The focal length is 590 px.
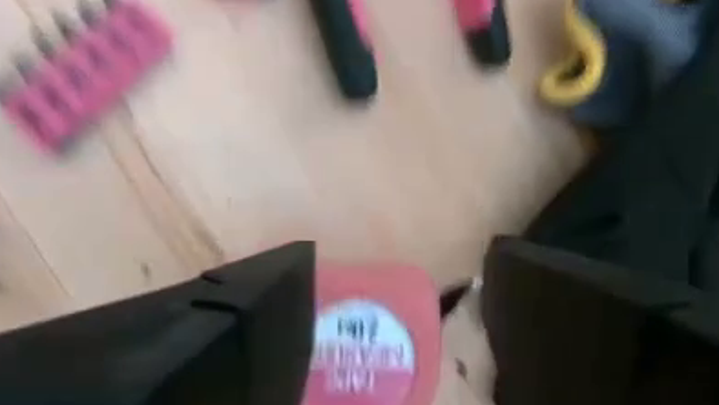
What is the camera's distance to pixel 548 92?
0.216 m

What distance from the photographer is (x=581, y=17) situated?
207 millimetres

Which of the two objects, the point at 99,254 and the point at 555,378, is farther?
the point at 99,254

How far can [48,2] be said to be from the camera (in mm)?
166

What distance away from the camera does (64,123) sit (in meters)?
0.161

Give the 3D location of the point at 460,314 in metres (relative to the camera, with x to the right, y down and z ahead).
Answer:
(0.036, 0.040, 0.217)

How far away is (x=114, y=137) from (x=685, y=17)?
19.5 cm

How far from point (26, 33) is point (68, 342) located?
0.147m

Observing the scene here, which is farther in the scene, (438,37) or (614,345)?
(438,37)

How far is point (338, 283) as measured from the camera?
0.185m

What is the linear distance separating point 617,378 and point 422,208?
143 mm

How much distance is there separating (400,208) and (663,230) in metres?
0.094

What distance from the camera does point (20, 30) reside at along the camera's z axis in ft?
0.538

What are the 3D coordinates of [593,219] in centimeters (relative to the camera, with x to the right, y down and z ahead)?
(8.1, 0.6, 20.9)

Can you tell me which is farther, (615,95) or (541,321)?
(615,95)

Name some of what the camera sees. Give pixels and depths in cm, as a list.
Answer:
- round red tape measure [365, 353]: 18.5 cm
- bit holder [83, 70]: 16.2 cm

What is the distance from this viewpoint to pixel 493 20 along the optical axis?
0.205m

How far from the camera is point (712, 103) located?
208 mm
